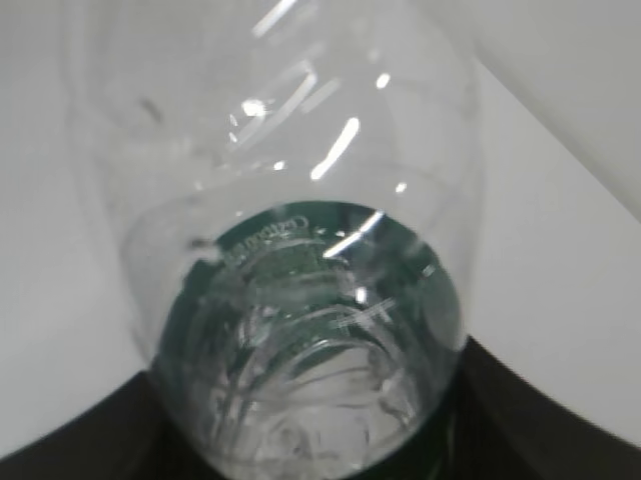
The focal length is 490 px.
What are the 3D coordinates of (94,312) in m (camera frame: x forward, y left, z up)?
(0.258, 0.119, -0.047)

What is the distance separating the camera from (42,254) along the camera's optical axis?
25.8 centimetres

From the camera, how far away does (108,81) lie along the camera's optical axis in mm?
310

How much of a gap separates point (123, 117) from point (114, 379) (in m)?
0.155

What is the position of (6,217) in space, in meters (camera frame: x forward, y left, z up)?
(0.258, 0.164, 0.002)

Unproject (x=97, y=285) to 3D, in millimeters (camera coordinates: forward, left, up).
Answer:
(264, 120, -34)

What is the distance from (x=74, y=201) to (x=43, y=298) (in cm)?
5.6

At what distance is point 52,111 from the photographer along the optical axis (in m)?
0.290

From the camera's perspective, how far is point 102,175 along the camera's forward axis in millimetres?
287

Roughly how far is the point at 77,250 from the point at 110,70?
0.121 m

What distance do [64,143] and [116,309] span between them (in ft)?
0.337

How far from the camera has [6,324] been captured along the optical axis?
0.783 ft

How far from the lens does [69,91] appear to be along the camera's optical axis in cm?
29.9

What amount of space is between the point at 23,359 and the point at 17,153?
0.369ft

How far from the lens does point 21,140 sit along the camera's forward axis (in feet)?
0.906

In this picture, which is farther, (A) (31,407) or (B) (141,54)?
(B) (141,54)

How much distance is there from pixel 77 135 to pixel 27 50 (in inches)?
2.41

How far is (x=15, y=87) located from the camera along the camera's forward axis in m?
0.284

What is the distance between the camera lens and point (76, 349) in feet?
0.811
